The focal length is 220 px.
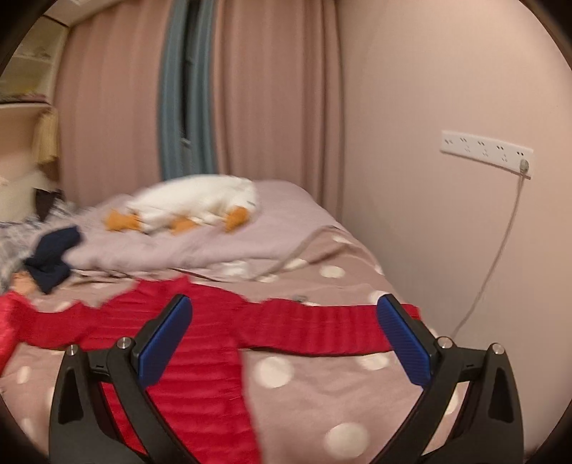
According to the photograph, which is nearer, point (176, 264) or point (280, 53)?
point (176, 264)

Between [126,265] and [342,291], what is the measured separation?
2.205 feet

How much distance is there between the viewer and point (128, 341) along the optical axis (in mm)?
65

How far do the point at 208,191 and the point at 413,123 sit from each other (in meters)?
0.957

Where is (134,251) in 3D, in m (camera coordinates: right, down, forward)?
(-0.498, 0.061, 0.595)

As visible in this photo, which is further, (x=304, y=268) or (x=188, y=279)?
(x=304, y=268)

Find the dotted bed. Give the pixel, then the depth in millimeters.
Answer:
[322, 393], 297 millimeters

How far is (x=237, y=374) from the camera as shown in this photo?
0.316 metres

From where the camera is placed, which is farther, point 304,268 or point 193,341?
point 304,268

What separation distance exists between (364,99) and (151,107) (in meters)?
1.381

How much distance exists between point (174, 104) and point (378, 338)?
1.564 m

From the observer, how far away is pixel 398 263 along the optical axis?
3.417 feet

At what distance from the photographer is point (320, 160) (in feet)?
4.849

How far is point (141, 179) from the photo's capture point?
4.124ft

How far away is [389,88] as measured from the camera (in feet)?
2.862

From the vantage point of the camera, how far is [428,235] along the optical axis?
0.821 meters

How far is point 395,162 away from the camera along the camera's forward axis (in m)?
0.976

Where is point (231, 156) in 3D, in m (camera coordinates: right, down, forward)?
(-0.351, -0.499, 1.335)

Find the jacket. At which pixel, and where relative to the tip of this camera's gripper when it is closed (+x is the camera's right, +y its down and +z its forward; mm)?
[200, 343], offset (-162, 171, 226)
